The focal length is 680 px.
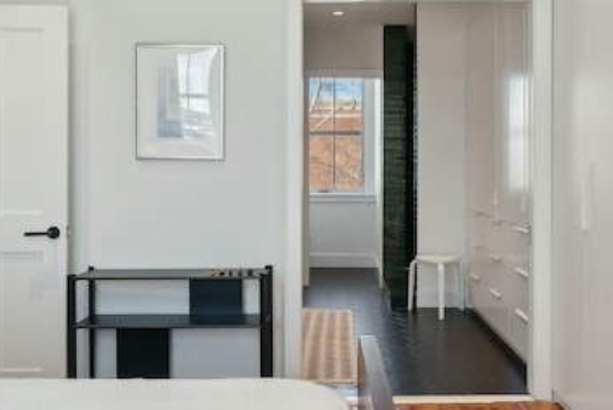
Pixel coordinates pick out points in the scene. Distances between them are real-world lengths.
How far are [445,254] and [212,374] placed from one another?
9.12 ft

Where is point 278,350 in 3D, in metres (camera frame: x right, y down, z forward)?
(-0.14, 0.77, 3.65)

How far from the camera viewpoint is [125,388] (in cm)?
194

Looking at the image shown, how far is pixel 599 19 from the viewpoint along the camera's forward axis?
2.80m

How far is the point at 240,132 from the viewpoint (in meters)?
3.60

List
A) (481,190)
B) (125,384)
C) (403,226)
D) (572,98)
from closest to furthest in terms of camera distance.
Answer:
(125,384) → (572,98) → (481,190) → (403,226)

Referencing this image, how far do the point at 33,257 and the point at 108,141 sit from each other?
2.29ft

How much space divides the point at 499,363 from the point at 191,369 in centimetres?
188

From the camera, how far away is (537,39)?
3447 millimetres

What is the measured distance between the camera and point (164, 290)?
12.1ft

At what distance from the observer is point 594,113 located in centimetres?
289

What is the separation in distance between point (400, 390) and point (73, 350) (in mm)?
1731

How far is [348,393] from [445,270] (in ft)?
7.75

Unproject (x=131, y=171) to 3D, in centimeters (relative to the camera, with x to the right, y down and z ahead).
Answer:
(-93, -18, 363)

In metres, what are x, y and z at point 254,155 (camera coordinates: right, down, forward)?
(-0.27, -0.27, 3.60)

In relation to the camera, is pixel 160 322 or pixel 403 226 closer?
pixel 160 322

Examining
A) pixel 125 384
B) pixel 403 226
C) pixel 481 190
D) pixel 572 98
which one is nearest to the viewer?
pixel 125 384

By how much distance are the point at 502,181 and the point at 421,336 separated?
125 cm

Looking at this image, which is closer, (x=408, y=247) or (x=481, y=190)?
(x=481, y=190)

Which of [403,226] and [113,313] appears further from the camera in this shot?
[403,226]

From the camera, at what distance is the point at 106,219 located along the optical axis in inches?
143

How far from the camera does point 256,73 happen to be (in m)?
3.58

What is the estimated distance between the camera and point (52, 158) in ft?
11.3
